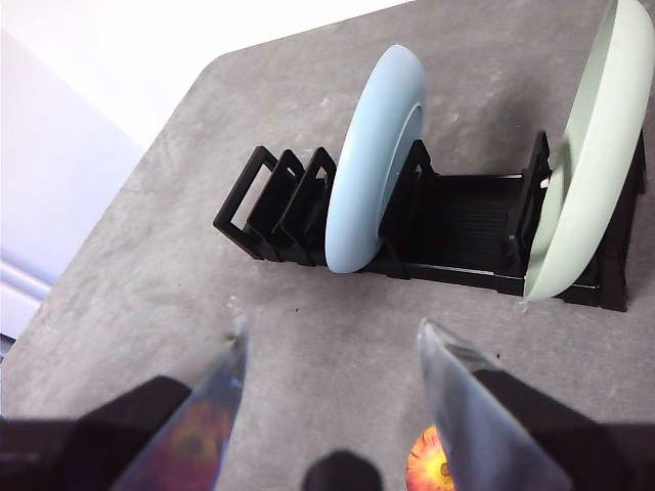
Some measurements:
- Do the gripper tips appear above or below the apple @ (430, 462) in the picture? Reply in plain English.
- In the picture, the gripper tips are above the apple @ (430, 462).
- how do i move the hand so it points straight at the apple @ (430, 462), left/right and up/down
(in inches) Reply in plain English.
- 2.3 in to the right and 6.3 in down.
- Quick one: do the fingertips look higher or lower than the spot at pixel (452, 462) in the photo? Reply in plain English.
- In the photo, the fingertips appear higher than the spot at pixel (452, 462).
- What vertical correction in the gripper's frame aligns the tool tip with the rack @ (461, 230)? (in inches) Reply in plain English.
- Go 3.0 in down.
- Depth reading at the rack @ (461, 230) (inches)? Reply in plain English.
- About 17.4 in from the camera.
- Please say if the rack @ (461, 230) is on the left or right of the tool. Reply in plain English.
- Right for the rack @ (461, 230).
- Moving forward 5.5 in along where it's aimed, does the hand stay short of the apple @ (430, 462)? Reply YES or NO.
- NO.
